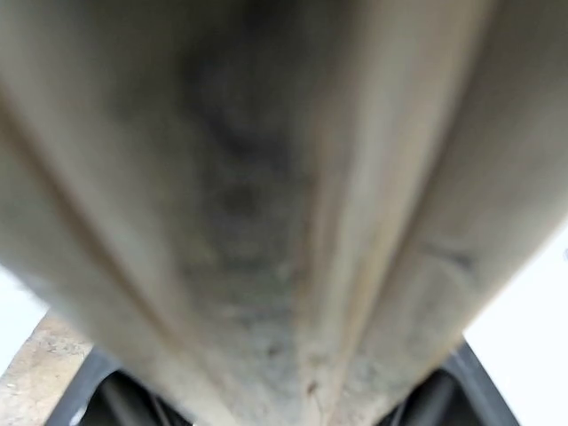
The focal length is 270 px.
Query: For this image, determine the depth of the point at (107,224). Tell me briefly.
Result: 6.1 cm from the camera.
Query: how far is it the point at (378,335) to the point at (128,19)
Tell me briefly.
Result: 7.7 cm or so.
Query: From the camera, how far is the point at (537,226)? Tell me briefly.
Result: Its depth is about 6.4 cm.
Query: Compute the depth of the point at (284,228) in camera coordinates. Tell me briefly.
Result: It's roughly 5.7 cm from the lens.
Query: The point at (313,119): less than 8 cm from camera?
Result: Yes.
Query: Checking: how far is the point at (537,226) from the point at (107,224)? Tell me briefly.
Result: They're about 10.0 cm apart.
